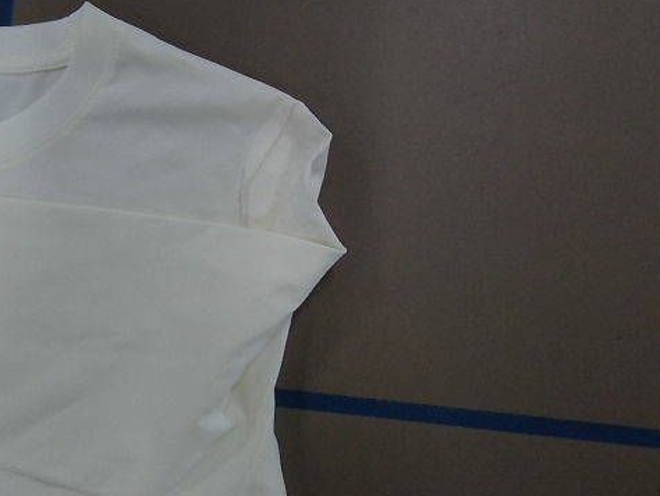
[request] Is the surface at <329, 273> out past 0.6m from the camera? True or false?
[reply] False.
